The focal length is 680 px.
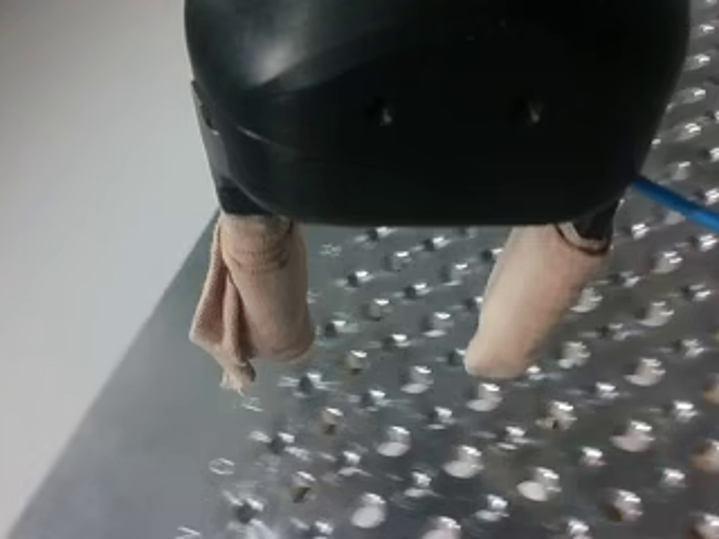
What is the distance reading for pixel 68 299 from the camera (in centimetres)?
23.6

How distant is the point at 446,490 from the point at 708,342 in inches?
3.42

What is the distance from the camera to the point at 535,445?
0.18 meters

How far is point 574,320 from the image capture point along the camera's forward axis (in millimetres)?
205

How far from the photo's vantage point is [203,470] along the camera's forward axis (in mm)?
190

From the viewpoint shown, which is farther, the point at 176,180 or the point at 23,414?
the point at 176,180

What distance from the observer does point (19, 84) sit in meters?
0.32

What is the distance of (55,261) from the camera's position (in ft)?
0.81

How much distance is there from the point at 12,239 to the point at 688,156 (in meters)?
0.25

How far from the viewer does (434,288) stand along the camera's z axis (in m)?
0.22

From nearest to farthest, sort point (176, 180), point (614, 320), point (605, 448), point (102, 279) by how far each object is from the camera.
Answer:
1. point (605, 448)
2. point (614, 320)
3. point (102, 279)
4. point (176, 180)

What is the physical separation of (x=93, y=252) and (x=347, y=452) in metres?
0.12

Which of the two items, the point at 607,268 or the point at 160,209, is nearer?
the point at 607,268

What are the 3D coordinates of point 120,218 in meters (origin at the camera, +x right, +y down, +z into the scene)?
(-0.090, -0.019, 0.257)

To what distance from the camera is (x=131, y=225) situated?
0.833 ft

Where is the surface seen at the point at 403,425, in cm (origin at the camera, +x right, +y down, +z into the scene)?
(1.2, 4.4, 19.1)

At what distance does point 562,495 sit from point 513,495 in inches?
0.49

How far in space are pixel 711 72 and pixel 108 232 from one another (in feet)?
0.77

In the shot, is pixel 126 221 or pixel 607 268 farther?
pixel 126 221

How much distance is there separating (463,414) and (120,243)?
5.49 inches

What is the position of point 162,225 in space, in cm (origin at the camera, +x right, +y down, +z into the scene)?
(-7.2, -1.6, 25.2)

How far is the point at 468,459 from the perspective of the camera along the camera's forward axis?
7.20 inches

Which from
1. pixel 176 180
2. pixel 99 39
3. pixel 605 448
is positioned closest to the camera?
pixel 605 448
